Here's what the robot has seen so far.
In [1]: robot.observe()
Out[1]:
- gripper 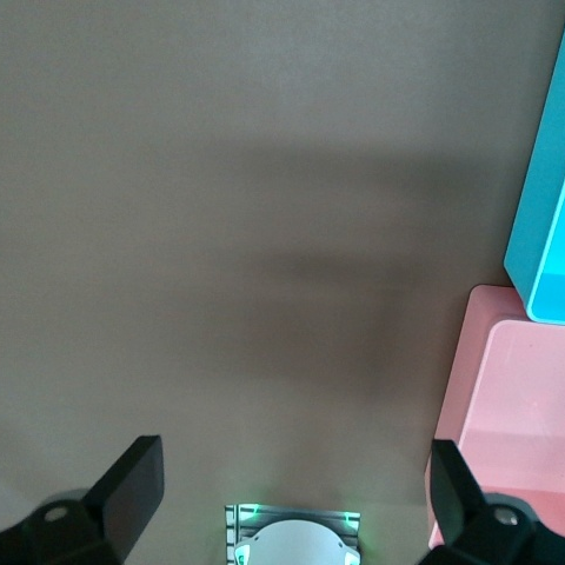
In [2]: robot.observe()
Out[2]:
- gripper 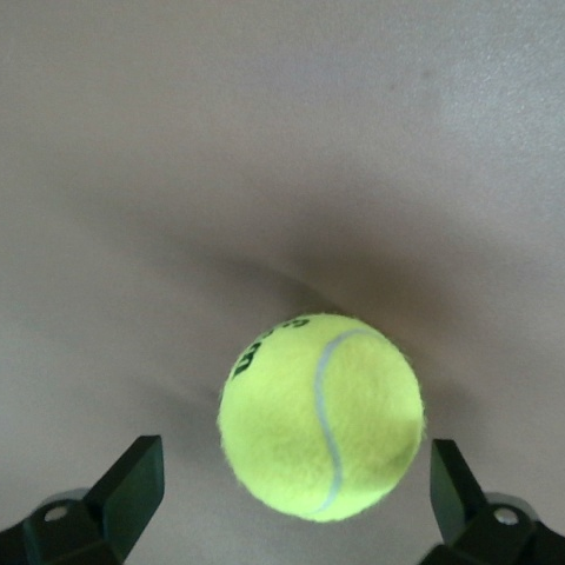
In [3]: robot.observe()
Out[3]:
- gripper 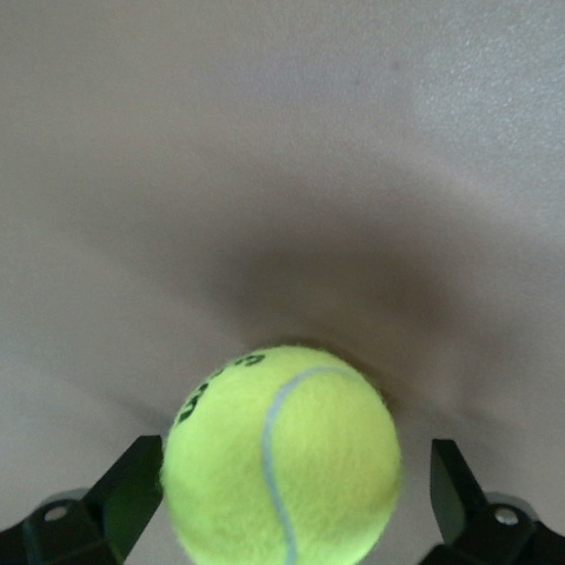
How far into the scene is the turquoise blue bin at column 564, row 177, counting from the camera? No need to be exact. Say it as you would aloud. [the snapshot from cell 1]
three hundred sixty-two millimetres
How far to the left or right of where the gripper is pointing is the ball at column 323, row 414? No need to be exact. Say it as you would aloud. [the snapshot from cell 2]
eight millimetres to the right
